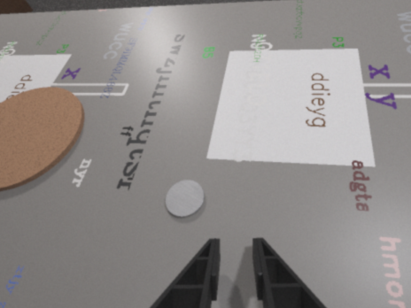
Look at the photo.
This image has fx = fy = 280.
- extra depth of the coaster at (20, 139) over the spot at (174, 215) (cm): 5.9
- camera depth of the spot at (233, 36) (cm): 24.9
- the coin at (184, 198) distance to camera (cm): 17.2
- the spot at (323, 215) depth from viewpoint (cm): 15.0
